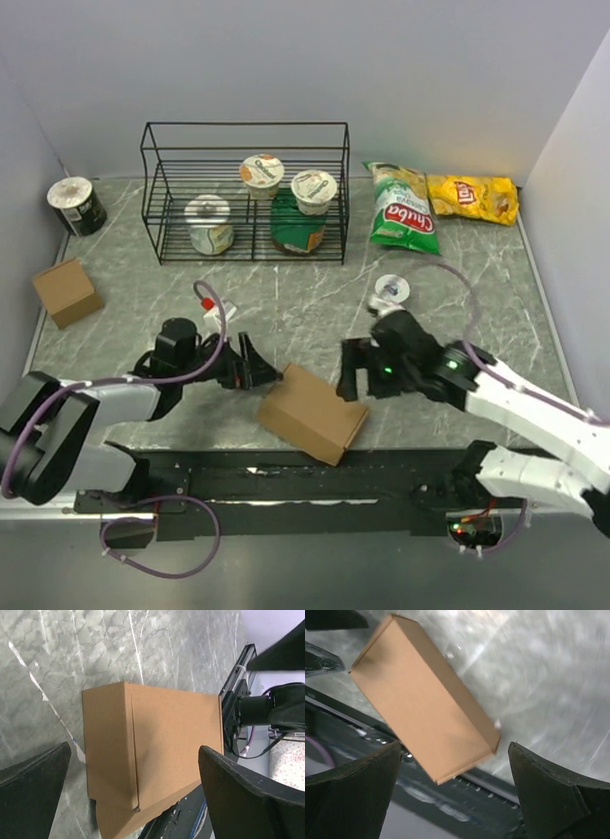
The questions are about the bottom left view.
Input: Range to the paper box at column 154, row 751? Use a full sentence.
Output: The camera is separated from the paper box at column 154, row 751 by 18.2 cm.
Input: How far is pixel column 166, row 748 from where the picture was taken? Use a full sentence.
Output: From the lens, pixel column 166, row 748 is about 19.5 cm away.
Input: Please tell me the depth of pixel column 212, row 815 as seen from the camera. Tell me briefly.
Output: The scene depth at pixel column 212, row 815 is 12.1 cm.
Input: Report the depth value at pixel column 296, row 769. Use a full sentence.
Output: The camera sees pixel column 296, row 769 at a depth of 73.9 cm.
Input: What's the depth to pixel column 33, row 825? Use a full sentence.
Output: Looking through the camera, pixel column 33, row 825 is about 10.0 cm away.
